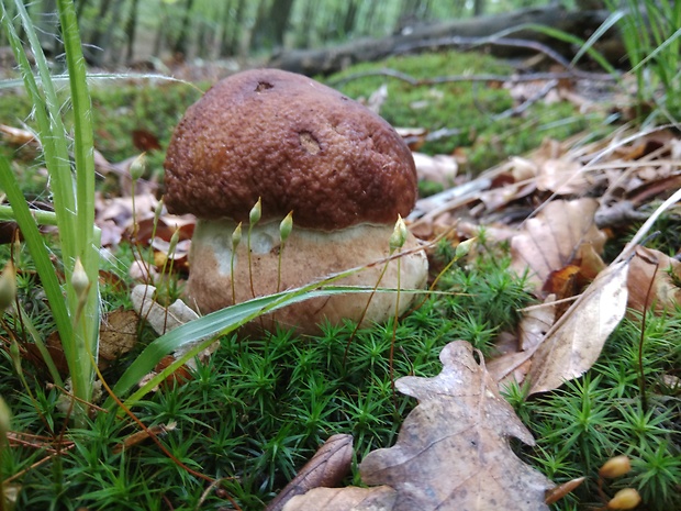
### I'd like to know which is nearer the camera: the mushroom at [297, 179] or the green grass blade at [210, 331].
the green grass blade

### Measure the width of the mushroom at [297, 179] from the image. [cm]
9.4 centimeters

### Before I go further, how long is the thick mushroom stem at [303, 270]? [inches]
3.3 inches

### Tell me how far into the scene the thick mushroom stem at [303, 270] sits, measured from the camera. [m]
0.233 meters

